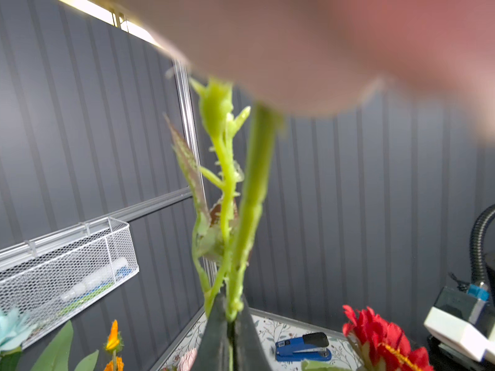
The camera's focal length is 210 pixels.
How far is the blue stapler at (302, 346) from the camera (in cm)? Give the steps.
True size ≈ 14.0 cm
Edges: (276, 347), (327, 346)
Apparent size = sqrt((327 - 276)^2 + (347 - 346)^2) = 51 px
Distance from the camera = focal length * true size / apparent size = 210 * 14.0 / 51 = 57.6 cm
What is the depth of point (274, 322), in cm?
72.0
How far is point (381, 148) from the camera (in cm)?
53.9
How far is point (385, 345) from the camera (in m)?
0.170
